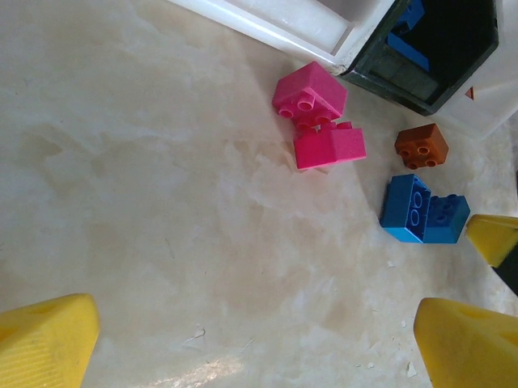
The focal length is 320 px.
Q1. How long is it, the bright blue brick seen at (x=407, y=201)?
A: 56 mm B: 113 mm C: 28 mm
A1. A

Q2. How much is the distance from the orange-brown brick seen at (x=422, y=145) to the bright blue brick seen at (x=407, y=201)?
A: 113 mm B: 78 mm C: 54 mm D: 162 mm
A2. C

